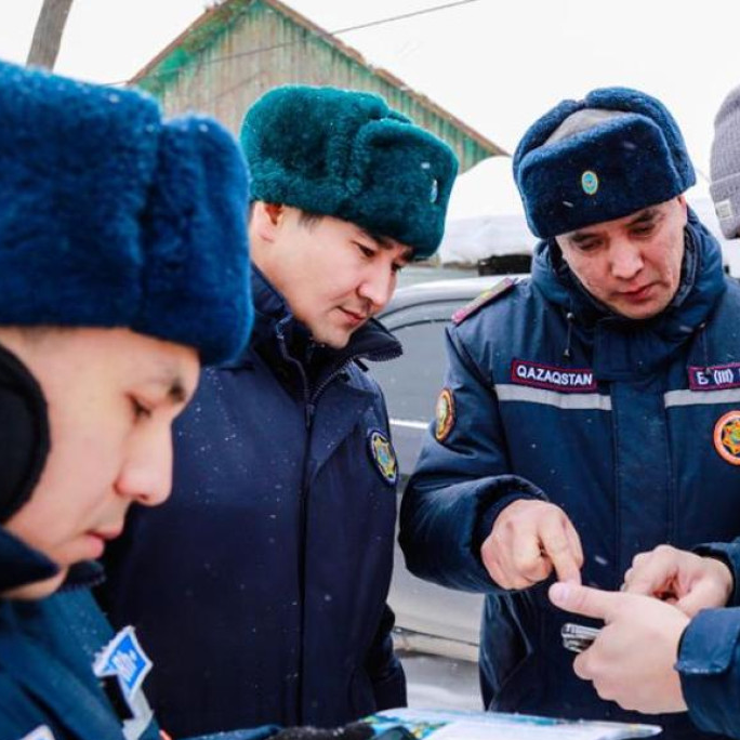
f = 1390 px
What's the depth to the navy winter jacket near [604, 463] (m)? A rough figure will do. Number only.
1.8
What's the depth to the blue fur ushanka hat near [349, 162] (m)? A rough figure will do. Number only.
1.6
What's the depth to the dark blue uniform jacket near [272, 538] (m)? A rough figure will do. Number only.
1.5
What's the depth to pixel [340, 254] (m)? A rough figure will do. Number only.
1.7
